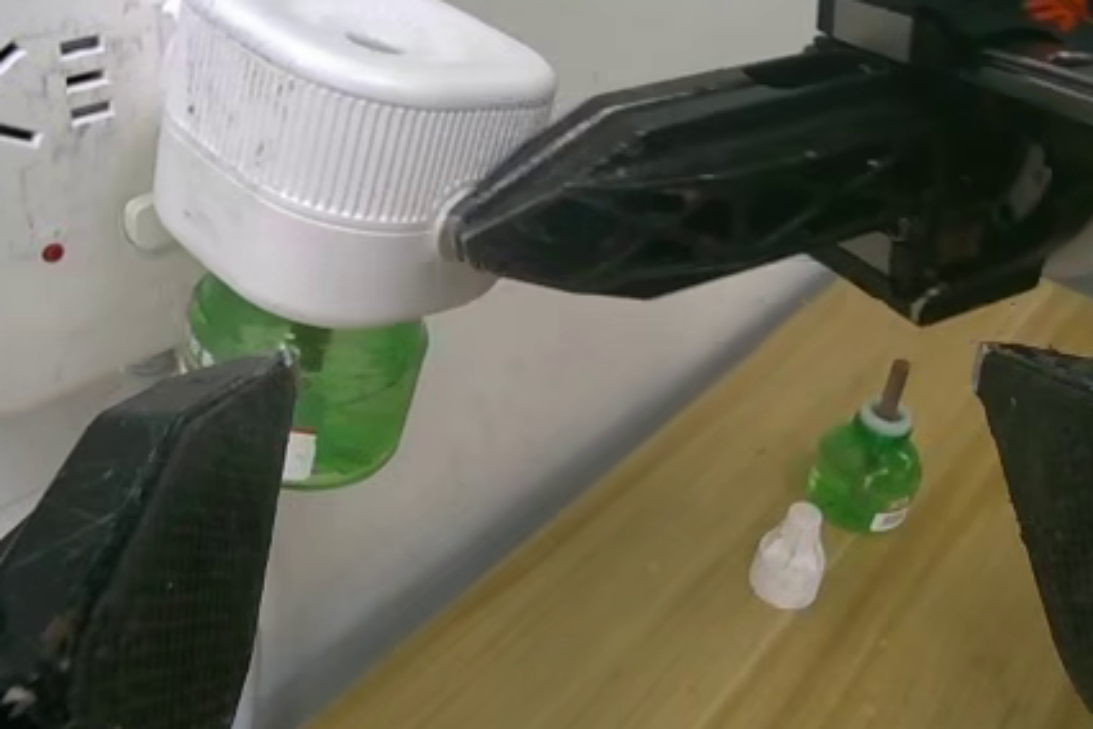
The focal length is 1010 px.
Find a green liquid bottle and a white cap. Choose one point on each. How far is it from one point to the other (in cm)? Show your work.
Green liquid bottle: pixel (319, 396), depth ~ 16.9 cm
White cap: pixel (788, 560), depth ~ 37.4 cm
Offset across the image ~ 14.9 cm
Depth offset = 37.4 - 16.9 = 20.5 cm
Straight-line distance = sqrt(offset across the image**2 + depth offset**2) = sqrt(14.9**2 + 20.5**2) = 25.3 cm
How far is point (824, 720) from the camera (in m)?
0.34
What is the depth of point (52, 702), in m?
0.06
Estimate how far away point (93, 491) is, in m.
0.07
